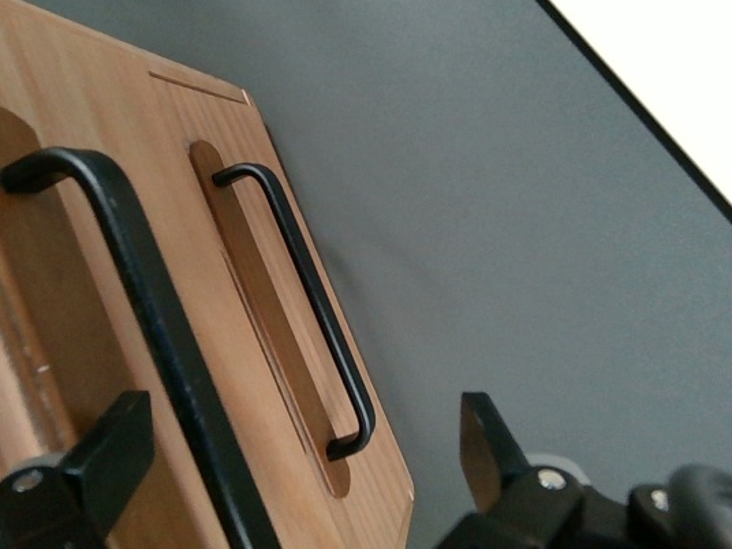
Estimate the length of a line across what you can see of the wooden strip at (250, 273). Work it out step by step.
Physical size ≈ 20.0 cm
Edges: (197, 143), (342, 496)
Size in the image = √((342 − 197)² + (496 − 143)²) = 382 px
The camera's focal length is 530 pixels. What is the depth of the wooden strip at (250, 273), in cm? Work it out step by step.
Distance from the camera = focal length × physical size / size in the image = 530 × 20.0 / 382 = 27.7 cm
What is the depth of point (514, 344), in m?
0.380
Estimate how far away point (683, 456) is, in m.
0.355
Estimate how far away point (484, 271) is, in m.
0.381
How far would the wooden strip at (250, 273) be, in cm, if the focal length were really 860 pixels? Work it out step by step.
Distance from the camera = focal length × physical size / size in the image = 860 × 20.0 / 382 = 45.0 cm
